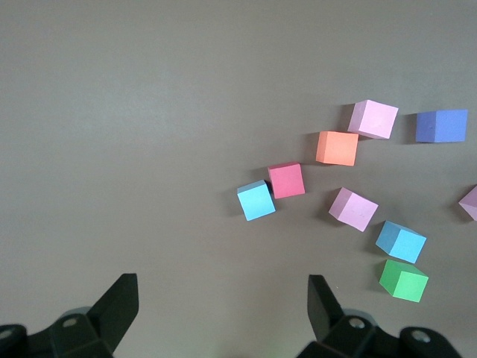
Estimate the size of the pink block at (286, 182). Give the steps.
True size ≈ 6.4 cm
Edge pixels: (283, 163), (289, 195)
Size in pixels = √((289 - 283)² + (195 - 163)²) = 33 px
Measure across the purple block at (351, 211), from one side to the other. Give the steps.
True size ≈ 6.1 cm
Edge pixels: (346, 223), (360, 196)
Size in pixels = √((360 - 346)² + (223 - 196)²) = 30 px
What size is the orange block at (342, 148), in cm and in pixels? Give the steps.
True size ≈ 7.4 cm
Edge pixels: (318, 146), (356, 150)
Size in pixels = √((356 - 318)² + (150 - 146)²) = 38 px
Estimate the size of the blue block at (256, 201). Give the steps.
True size ≈ 6.7 cm
Edge pixels: (250, 184), (261, 216)
Size in pixels = √((261 - 250)² + (216 - 184)²) = 34 px
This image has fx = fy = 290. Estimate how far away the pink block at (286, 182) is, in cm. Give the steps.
Depth = focal length · true size / size in pixels = 290 · 6.4 / 33 = 56.2 cm
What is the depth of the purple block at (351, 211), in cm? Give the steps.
Depth = focal length · true size / size in pixels = 290 · 6.1 / 30 = 59.0 cm
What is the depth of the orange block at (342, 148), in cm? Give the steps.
Depth = focal length · true size / size in pixels = 290 · 7.4 / 38 = 56.5 cm
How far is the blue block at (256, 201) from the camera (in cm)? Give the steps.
Depth = focal length · true size / size in pixels = 290 · 6.7 / 34 = 57.1 cm
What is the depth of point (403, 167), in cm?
62.6
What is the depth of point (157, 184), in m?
0.625
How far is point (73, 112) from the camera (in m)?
0.600
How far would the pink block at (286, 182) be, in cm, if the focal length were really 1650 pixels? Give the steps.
Depth = focal length · true size / size in pixels = 1650 · 6.4 / 33 = 320.0 cm
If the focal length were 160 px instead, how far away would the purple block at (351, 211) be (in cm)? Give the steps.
Depth = focal length · true size / size in pixels = 160 · 6.1 / 30 = 32.5 cm
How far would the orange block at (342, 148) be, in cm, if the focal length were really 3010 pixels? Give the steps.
Depth = focal length · true size / size in pixels = 3010 · 7.4 / 38 = 586.2 cm
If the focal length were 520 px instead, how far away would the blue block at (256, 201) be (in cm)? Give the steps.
Depth = focal length · true size / size in pixels = 520 · 6.7 / 34 = 102.5 cm
